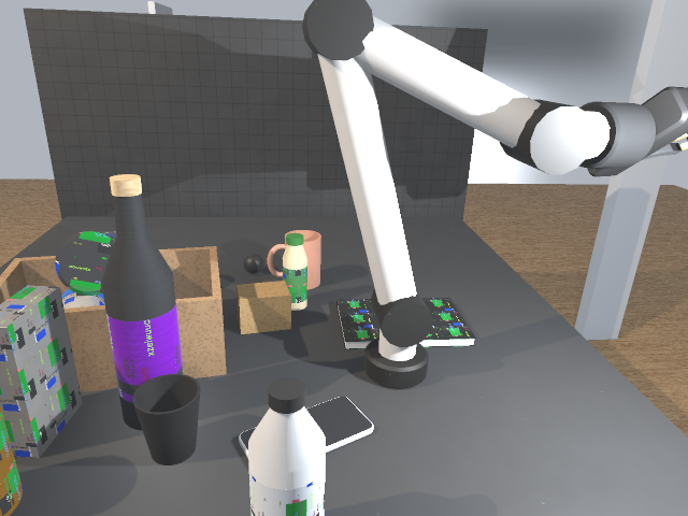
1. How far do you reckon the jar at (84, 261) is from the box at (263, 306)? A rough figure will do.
11 inches
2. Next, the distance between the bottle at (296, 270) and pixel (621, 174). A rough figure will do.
72 inches
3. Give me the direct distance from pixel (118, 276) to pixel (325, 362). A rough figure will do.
13 inches
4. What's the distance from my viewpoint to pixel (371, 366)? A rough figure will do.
28 inches
